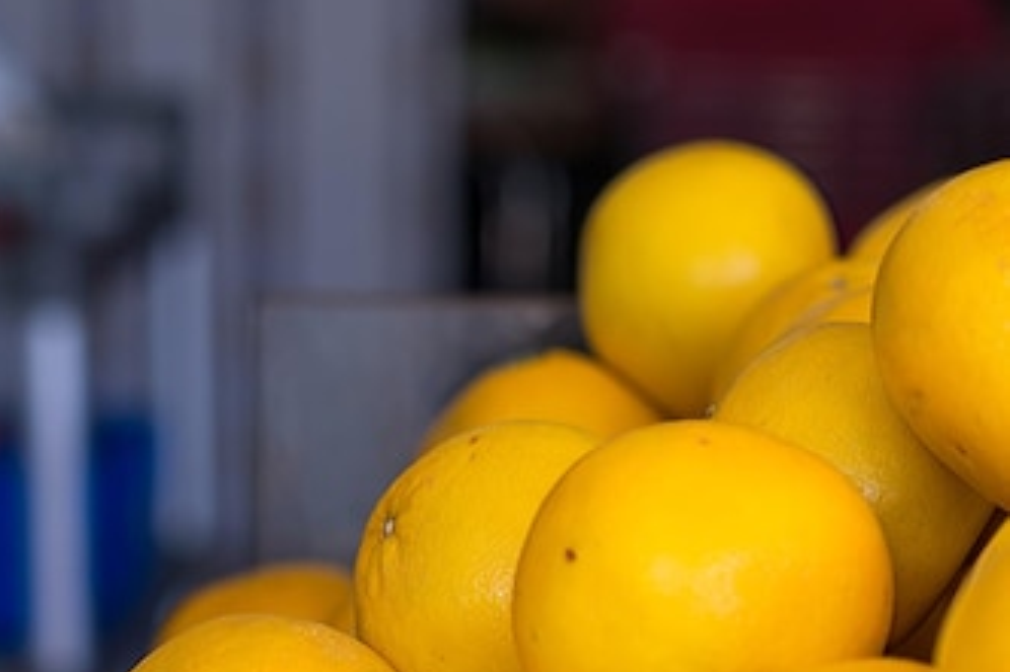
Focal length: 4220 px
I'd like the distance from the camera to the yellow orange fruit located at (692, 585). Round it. about 100 centimeters
